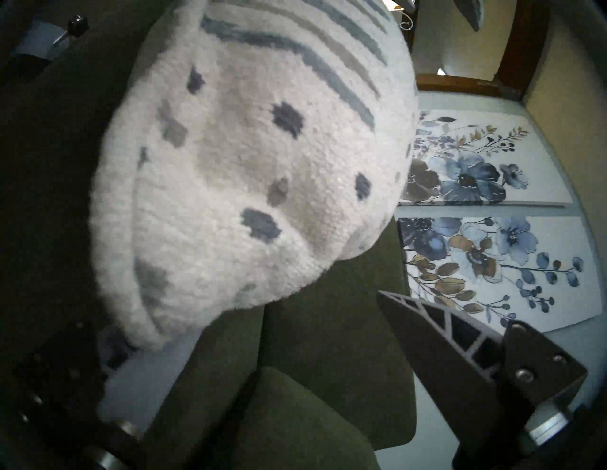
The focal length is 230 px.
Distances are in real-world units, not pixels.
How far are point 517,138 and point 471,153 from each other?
0.480 meters

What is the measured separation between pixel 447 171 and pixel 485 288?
2.259ft

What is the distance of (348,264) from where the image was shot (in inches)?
26.33

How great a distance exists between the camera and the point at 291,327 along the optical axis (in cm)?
57.9

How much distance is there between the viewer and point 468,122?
141.1cm

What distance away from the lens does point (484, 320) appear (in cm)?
87.6

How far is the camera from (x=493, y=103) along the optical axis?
1.535m

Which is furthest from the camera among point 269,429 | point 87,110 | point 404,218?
point 404,218

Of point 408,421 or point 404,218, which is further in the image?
point 404,218

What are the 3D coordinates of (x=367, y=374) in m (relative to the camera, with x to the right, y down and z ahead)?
(0.170, 0.354, 0.543)

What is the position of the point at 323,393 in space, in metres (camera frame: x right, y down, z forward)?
(0.054, 0.368, 0.495)

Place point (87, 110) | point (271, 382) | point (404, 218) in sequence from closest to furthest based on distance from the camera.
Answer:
point (87, 110)
point (271, 382)
point (404, 218)

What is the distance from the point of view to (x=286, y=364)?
1.759 ft

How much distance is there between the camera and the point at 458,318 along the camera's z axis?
0.228 feet

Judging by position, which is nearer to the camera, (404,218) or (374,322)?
(374,322)

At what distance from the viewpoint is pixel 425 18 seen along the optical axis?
9.810 ft

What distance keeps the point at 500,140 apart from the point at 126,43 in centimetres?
193.4

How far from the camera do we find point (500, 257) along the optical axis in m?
0.982

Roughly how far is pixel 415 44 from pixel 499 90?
3027mm

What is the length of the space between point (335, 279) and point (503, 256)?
956 mm

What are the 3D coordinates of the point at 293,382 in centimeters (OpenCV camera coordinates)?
(-1.0, 24.3, 35.4)

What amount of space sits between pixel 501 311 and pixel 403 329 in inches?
47.44

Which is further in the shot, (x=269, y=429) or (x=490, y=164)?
(x=490, y=164)
